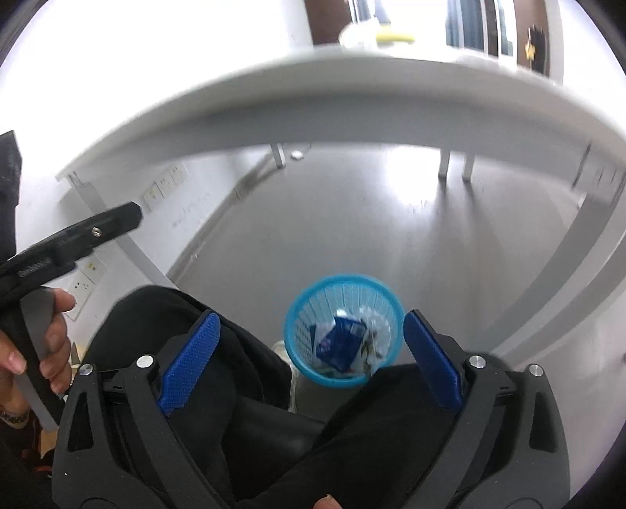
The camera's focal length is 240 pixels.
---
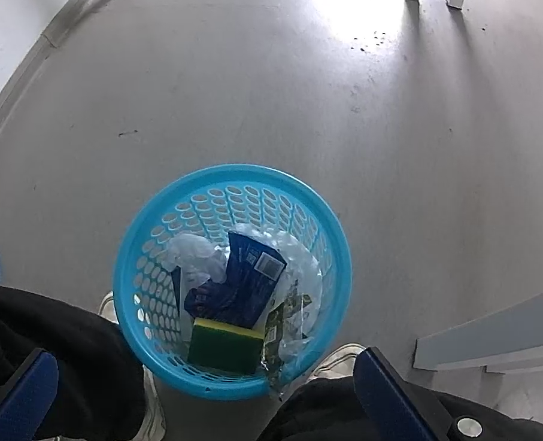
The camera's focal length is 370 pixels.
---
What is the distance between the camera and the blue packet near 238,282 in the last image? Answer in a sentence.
Measured from the camera, the blue packet near 238,282 in the last image is 43.9 cm away.
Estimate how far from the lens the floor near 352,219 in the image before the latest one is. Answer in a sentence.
The floor near 352,219 in the image before the latest one appears at a camera distance of 103.1 cm.
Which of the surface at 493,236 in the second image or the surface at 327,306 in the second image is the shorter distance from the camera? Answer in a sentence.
Between the surface at 493,236 in the second image and the surface at 327,306 in the second image, the one closer to the camera is the surface at 327,306 in the second image.
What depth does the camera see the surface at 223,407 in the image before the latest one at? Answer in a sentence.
Measured from the camera, the surface at 223,407 in the image before the latest one is 21.9 cm away.
